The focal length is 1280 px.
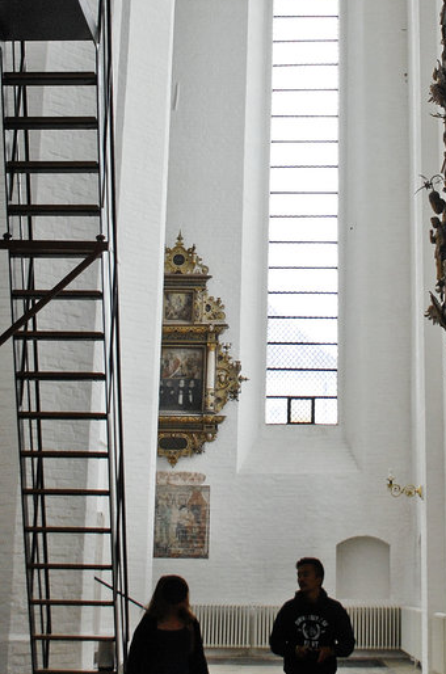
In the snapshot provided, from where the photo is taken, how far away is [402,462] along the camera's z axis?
18.9m

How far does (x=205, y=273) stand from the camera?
1943 cm

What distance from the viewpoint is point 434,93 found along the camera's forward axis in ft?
39.8

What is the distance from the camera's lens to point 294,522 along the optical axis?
18814 millimetres

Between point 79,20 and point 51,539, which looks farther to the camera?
point 51,539

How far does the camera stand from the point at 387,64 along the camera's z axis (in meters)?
20.1

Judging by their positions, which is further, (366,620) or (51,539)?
(366,620)

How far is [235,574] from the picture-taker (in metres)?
18.8

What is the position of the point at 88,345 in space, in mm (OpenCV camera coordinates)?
(-1207, 65, 11668)

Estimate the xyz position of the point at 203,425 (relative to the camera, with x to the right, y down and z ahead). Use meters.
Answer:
(-0.27, 1.27, 19.00)

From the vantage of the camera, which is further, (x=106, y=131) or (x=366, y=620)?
(x=366, y=620)

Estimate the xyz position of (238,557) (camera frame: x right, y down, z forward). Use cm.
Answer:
(23, 312, 1878)

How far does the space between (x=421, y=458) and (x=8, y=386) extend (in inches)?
265

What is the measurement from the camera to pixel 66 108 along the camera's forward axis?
11764 mm

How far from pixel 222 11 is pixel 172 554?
28.4 feet

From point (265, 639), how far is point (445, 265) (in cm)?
806

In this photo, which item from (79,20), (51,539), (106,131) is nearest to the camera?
(79,20)

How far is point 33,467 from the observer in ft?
34.8

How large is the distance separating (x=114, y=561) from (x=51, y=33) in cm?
287

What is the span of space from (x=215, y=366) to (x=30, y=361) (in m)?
7.80

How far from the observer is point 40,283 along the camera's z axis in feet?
36.5

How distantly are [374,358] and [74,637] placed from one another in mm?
12509

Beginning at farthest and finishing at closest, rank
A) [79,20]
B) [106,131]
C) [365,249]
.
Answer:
[365,249] > [106,131] > [79,20]
